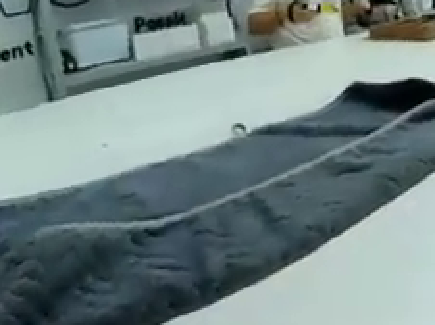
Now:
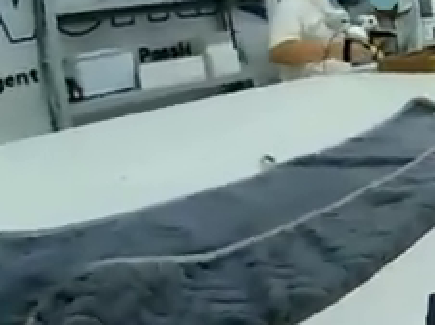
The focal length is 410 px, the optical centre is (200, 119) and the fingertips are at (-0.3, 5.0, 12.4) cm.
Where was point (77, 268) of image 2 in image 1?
[31, 234]
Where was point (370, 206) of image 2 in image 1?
[328, 176]
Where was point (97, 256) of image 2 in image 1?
[51, 223]
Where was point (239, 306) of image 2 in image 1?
[178, 274]
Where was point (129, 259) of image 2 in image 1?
[78, 226]
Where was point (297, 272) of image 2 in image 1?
[239, 241]
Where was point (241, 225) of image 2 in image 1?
[196, 194]
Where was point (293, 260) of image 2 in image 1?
[236, 229]
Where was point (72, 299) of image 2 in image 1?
[20, 262]
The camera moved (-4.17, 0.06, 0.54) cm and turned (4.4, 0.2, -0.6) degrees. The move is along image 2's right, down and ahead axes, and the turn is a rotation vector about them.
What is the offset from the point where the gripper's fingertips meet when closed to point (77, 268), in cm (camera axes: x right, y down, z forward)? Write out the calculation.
Match in image 1: (31, 234)
Lens distortion: too large to triangulate
Depth ≈ 30.2 cm
Right of the camera ≈ -9.8 cm
Down from the camera ≈ 11.9 cm
From the fingertips = (right, down, depth) − fingertips = (-9.8, 11.9, 30.2) − (-0.3, 5.0, 12.4) = (-9.5, 6.9, 17.8) cm
If I closed now, would that point be between the fingertips? no
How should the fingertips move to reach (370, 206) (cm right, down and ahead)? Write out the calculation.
Match in image 1: (328, 176)
Lens distortion: too large to triangulate
Depth ≈ 33.9 cm
Right of the camera ≈ 15.3 cm
Down from the camera ≈ 7.8 cm
From the fingertips = (right, down, depth) − fingertips = (15.3, 7.8, 33.9) − (-0.3, 5.0, 12.4) = (15.6, 2.8, 21.5) cm
If I closed now, would that point be between the fingertips? no
